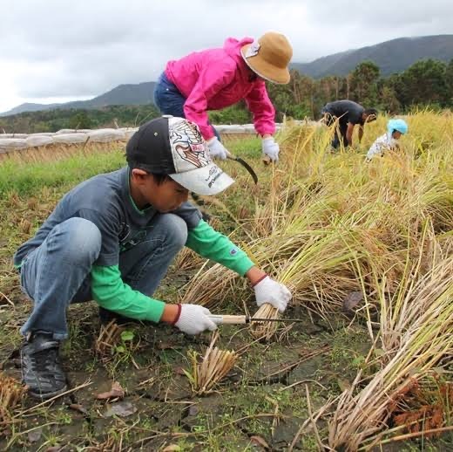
> How much jaw opening does the bundle of cut rice stalks located at (210, 367) require?
0.10 meters
> Am I right that the white work glove located at (194, 319) is wider than 0.03 meters? Answer yes or no.
yes
> How long is the boy's black cap located at (176, 154)?
0.27 meters
> What distance separates the bundle of cut rice stalks located at (210, 367) from the camera?
1.84 meters
